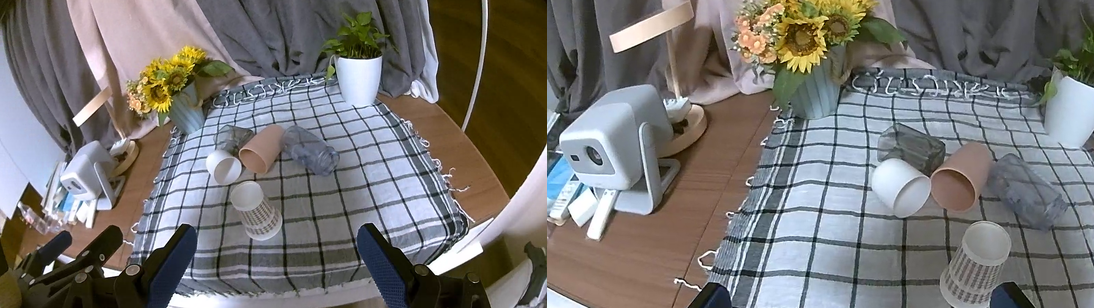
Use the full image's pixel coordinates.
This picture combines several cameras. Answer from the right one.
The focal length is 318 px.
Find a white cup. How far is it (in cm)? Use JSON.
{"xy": [900, 187], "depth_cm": 40.5}
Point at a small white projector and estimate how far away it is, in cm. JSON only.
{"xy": [616, 147], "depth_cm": 35.5}
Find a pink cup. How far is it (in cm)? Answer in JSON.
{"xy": [959, 177], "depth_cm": 43.4}
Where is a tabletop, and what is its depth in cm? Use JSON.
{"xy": [622, 257], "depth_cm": 39.4}
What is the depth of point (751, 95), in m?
0.745
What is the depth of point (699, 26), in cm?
63.9
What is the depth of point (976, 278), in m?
0.304
